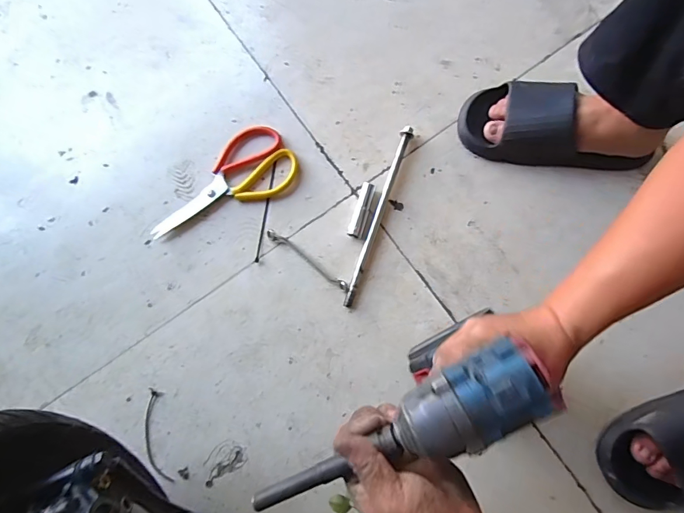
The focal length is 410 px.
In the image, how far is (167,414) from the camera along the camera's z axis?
0.544 meters

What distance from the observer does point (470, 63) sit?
2.069ft

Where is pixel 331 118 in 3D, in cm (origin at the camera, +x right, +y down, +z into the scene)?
(-1.6, -20.8, 62.1)

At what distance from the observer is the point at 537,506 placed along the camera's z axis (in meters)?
0.513

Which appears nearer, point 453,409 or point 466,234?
point 453,409

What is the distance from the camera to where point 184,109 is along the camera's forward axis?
629 mm

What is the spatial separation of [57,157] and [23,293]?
205 millimetres

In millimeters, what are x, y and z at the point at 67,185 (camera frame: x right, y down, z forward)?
(-403, -104, 608)

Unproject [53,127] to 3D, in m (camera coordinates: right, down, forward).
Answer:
(-0.437, -0.195, 0.626)

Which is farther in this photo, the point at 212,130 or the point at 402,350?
the point at 212,130

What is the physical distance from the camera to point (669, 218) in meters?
0.311

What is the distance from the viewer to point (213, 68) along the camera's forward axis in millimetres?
638

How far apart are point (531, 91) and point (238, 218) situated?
0.442 metres

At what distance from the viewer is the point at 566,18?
640mm

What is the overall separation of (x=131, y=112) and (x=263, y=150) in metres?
0.218

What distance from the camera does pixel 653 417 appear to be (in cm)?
49.0

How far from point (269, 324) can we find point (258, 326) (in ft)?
0.054

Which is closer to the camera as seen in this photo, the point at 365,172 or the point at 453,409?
the point at 453,409

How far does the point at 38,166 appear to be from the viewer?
2.015ft

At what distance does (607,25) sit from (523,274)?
0.991 ft

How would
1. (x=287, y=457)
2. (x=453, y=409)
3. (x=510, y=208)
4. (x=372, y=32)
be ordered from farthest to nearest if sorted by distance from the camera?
(x=372, y=32), (x=510, y=208), (x=287, y=457), (x=453, y=409)

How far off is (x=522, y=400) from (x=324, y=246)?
35.5 cm

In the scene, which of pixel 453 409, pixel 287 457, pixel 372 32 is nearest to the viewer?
pixel 453 409
